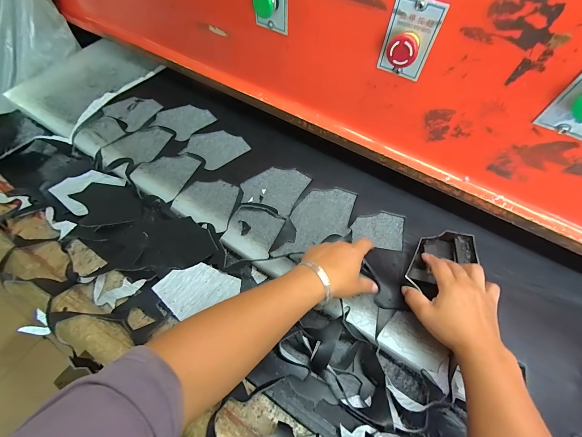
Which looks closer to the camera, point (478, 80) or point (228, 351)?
point (228, 351)

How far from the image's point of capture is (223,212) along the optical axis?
0.496m

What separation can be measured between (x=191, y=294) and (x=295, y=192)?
258 mm

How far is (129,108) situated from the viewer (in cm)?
61.2

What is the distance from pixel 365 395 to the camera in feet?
1.273

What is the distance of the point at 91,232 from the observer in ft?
1.609

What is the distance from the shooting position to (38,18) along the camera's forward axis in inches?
24.15

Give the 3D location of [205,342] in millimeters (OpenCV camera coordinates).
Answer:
(-86, 125, 272)

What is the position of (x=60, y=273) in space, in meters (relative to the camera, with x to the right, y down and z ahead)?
(-0.374, 0.090, 0.438)

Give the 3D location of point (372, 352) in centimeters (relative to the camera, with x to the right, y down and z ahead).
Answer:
(12.0, 19.8, 40.0)

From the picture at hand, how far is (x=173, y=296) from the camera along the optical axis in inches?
17.06

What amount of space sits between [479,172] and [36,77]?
0.999 meters

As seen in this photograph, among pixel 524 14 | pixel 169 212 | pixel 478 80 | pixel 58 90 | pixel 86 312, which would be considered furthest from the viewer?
pixel 58 90

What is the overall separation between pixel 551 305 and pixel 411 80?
41.5 cm

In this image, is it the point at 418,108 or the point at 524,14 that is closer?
the point at 524,14

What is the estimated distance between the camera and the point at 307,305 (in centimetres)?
32.9

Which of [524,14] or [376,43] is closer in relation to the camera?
[524,14]

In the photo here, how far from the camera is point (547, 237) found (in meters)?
0.420

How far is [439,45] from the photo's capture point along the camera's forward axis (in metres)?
0.331

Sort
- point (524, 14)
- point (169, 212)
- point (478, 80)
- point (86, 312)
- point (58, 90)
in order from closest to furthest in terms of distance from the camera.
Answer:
point (524, 14), point (478, 80), point (86, 312), point (169, 212), point (58, 90)

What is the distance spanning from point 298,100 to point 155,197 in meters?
0.332

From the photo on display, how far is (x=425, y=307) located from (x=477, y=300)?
63mm

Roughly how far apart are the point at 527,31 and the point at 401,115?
168 millimetres
